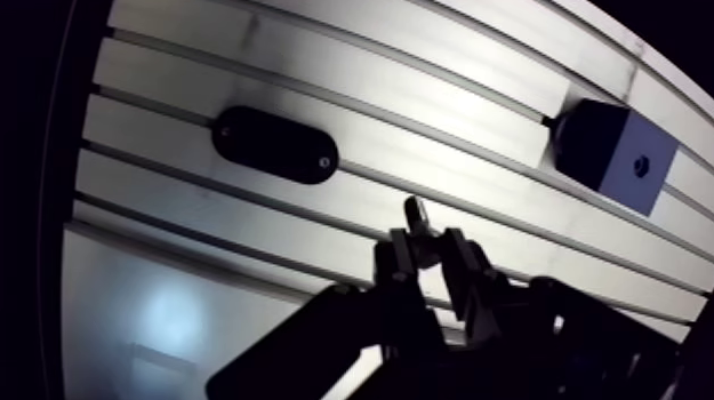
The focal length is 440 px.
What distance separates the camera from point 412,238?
18.1 cm

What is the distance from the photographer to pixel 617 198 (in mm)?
321

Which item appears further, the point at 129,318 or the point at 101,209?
the point at 129,318

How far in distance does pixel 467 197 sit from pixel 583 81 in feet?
0.528

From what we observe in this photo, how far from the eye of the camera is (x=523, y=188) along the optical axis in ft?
1.265

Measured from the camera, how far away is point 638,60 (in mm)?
363

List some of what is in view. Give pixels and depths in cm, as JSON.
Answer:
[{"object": "block", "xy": [612, 156], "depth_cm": 30.9}]

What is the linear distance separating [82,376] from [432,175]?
43.0 centimetres

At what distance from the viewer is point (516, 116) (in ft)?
1.189

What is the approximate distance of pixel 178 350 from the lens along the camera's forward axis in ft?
1.276

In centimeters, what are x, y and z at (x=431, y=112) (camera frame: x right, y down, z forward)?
(6.1, -7.2, 35.4)

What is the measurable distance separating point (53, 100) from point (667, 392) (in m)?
0.433

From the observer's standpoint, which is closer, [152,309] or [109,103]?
[109,103]

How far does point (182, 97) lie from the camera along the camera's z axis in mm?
327

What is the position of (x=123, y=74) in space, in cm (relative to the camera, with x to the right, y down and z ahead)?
(-19.2, -10.4, 31.5)

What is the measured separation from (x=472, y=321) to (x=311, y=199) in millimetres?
245

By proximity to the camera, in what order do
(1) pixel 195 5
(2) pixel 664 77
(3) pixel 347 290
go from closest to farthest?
(3) pixel 347 290 → (1) pixel 195 5 → (2) pixel 664 77

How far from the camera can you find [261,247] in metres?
0.376
